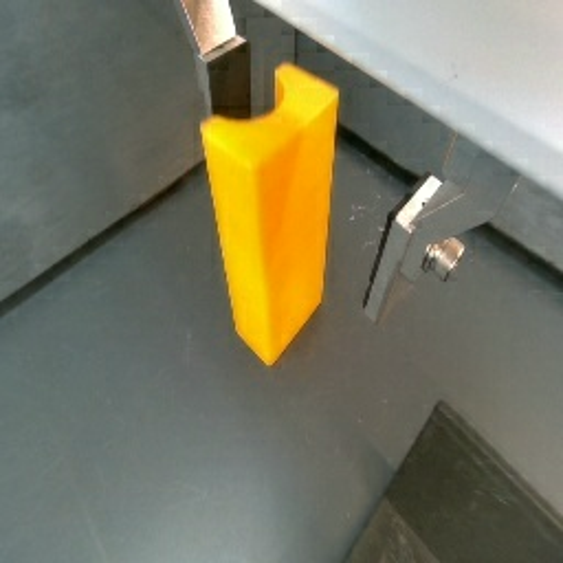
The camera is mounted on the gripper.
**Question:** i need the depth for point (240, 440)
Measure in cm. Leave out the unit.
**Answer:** 17.1

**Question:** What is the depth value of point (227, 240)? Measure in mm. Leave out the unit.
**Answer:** 146

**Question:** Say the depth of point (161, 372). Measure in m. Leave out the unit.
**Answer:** 0.190

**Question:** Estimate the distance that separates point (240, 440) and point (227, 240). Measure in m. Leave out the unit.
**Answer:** 0.076

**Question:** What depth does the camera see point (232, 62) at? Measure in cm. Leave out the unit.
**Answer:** 11.5

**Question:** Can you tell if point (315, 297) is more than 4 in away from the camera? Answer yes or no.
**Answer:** yes

